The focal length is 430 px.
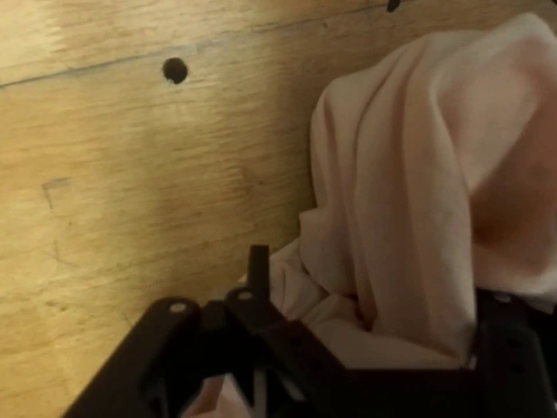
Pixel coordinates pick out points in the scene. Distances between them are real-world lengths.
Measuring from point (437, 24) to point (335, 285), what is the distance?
112 millimetres

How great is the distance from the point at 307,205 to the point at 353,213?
0.042 meters

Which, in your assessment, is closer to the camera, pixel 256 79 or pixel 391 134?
pixel 391 134

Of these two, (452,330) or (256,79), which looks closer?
(452,330)

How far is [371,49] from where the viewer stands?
0.172 metres

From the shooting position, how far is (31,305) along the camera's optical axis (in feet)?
0.571

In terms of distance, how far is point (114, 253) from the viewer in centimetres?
17.4

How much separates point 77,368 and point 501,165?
18.0 centimetres

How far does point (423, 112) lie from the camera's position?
115 millimetres

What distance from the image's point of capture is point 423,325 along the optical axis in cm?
12.0

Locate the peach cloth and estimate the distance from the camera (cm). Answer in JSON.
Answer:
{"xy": [405, 173], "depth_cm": 12.2}

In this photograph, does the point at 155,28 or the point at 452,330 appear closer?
the point at 452,330

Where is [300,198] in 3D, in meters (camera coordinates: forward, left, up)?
(0.179, -0.009, 0.004)

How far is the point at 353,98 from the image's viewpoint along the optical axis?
14.3cm

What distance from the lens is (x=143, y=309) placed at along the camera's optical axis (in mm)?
180

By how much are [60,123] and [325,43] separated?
0.355 ft

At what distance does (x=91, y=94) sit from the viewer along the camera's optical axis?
0.163 meters

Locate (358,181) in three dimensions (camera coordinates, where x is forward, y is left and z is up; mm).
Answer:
(131, -24, 8)
